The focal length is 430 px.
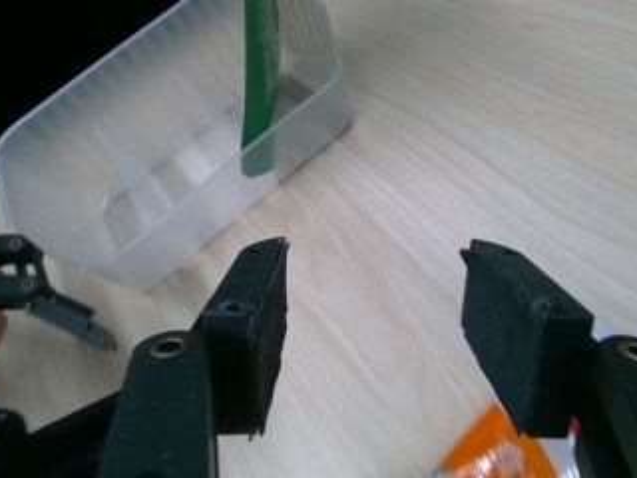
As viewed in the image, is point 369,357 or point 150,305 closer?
point 369,357

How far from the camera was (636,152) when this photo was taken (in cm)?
24.3

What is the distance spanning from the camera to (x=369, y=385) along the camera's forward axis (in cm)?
22.9

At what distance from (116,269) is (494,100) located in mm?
281

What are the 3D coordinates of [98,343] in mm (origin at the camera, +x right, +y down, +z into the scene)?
(-104, 50, 209)

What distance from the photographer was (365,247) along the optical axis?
0.904 feet

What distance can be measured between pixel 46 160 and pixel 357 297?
0.271 meters

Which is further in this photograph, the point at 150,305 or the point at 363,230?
the point at 150,305

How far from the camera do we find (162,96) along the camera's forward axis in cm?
37.2

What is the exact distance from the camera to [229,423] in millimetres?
74

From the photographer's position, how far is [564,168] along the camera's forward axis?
25.4 cm

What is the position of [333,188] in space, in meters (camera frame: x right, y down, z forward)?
(0.011, -0.036, 0.312)

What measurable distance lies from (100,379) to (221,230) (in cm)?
13.0

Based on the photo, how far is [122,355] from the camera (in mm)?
301

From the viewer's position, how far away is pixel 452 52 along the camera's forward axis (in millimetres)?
343

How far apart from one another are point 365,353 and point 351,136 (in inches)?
6.70

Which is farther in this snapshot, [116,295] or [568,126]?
[116,295]
